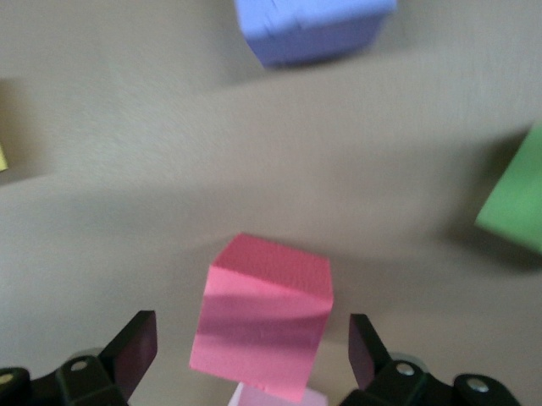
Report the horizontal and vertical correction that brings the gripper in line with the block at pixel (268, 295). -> right by 0.8 centimeters, up by 2.3 centimeters
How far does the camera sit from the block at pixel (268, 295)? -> 14.8 centimeters
